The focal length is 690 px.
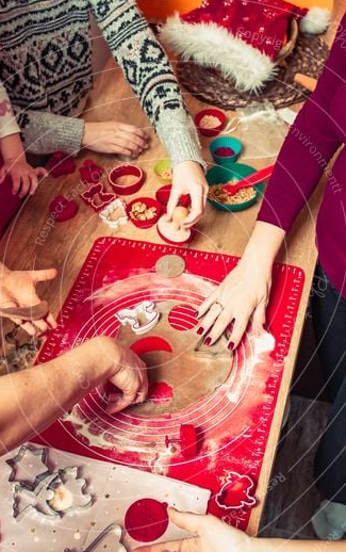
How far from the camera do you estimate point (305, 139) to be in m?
1.04

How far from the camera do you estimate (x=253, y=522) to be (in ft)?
2.41

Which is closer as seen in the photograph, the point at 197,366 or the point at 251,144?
the point at 197,366

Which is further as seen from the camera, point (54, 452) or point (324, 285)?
point (324, 285)

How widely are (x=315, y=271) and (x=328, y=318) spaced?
0.09 meters

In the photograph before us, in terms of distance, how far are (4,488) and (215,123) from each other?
72 centimetres

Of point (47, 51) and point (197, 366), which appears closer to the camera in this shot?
point (197, 366)

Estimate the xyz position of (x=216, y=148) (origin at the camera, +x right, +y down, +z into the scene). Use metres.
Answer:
(0.07, -0.21, 1.15)

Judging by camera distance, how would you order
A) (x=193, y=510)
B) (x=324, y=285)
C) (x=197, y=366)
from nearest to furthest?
(x=193, y=510), (x=197, y=366), (x=324, y=285)

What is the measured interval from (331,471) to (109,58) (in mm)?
865

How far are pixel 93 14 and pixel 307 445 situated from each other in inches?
31.6

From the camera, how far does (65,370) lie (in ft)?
2.63

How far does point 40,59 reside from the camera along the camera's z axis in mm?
1150

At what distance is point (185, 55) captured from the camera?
4.30ft

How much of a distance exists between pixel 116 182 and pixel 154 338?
1.03 ft

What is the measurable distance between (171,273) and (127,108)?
0.39 meters

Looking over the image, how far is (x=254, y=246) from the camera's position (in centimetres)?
97

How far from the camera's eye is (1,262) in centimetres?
94

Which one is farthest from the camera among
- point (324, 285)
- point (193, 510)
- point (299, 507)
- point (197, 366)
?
point (299, 507)

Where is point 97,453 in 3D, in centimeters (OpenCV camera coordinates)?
(-9, 21, 79)

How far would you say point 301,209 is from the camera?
105 centimetres

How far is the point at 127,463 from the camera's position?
30.9 inches

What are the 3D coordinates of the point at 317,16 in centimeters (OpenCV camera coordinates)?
(29, -51, 142)
